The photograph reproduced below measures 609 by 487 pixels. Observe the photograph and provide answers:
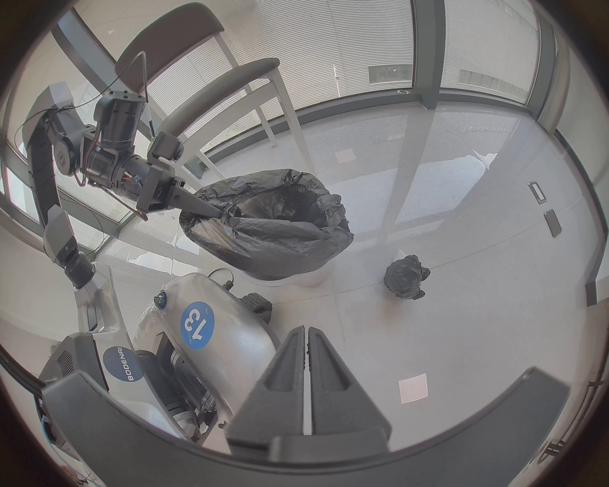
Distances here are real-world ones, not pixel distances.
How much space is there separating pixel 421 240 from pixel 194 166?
47.81 inches

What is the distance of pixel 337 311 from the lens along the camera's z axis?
448 millimetres

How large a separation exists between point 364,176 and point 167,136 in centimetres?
60.6

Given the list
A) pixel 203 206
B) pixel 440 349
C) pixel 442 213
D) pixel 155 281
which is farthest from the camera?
pixel 155 281

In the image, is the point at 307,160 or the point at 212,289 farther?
the point at 307,160

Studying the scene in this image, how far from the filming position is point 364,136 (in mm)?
659

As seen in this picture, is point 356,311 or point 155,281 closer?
point 356,311

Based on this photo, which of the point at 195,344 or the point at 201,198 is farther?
the point at 195,344

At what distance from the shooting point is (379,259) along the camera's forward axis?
0.464m

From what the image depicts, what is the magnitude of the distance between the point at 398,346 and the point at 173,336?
55.8 cm

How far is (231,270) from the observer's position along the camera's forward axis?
0.599 metres

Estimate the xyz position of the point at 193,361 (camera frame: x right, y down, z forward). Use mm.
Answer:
(-216, 229, 235)

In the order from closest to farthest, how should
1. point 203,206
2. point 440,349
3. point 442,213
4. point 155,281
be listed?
point 203,206, point 440,349, point 442,213, point 155,281

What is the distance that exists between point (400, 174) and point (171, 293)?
2.655 feet

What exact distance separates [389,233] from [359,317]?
0.272 meters

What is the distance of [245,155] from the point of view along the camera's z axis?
2.782 feet

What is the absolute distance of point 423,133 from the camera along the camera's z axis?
1.892 feet

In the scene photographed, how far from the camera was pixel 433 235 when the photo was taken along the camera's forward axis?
435 mm

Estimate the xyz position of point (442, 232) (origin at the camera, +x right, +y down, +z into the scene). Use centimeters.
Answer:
(43.9, -3.4, 42.8)

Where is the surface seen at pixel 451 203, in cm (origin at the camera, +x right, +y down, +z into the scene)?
(51.2, -13.9, 44.6)

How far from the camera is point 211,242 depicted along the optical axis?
0.186 meters

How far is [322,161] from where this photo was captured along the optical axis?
66.7cm

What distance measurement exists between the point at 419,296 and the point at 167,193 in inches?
20.17
